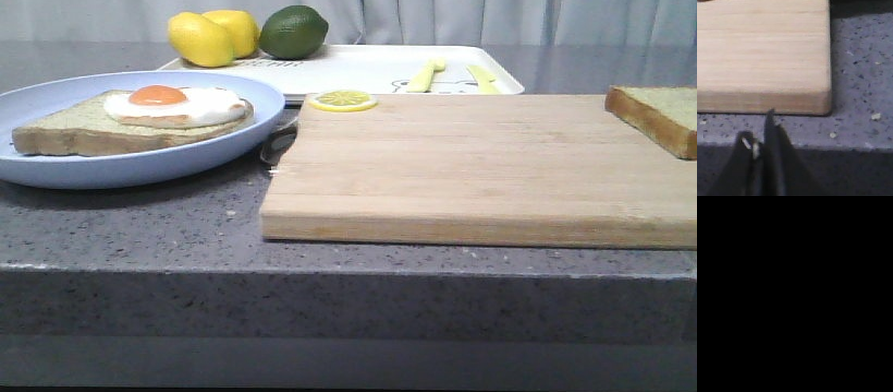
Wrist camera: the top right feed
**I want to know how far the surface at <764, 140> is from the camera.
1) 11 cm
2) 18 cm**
1

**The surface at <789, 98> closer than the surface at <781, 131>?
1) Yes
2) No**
2

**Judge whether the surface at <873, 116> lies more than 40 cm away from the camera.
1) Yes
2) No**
2

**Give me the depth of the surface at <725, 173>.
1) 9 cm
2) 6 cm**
1

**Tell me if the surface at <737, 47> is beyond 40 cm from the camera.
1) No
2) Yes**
1

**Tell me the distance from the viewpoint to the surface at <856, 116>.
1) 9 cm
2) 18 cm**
2

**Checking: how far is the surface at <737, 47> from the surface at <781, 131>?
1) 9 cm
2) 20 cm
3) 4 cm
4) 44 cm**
1

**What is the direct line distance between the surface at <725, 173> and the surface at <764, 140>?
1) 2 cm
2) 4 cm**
1

